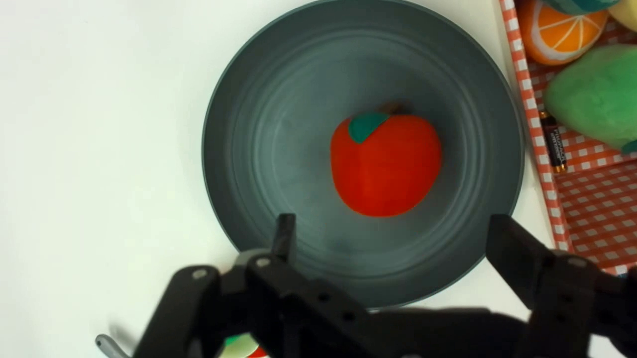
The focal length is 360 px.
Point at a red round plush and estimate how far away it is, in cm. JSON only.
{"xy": [383, 168], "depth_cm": 24.4}
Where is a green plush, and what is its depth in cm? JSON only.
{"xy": [592, 94], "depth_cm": 22.9}
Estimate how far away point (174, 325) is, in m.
0.089
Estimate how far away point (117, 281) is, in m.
0.403
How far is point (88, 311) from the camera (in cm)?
42.2
